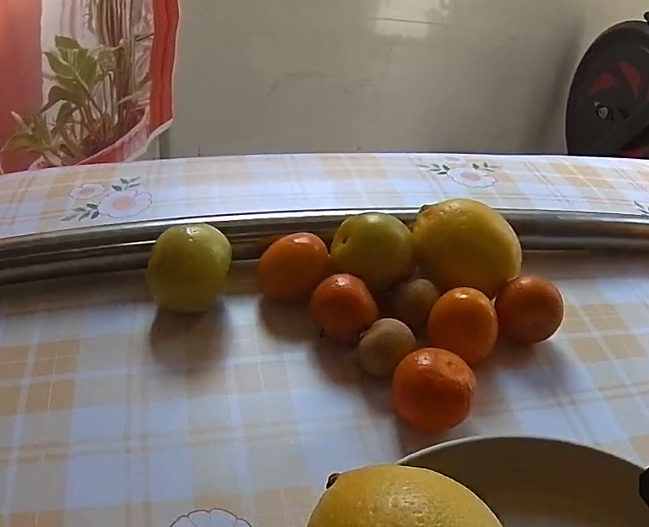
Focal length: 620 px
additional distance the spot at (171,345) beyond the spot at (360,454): 4.8 cm
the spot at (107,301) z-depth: 33.5 cm
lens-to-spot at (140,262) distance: 34.9 cm
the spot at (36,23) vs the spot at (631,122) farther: the spot at (631,122)
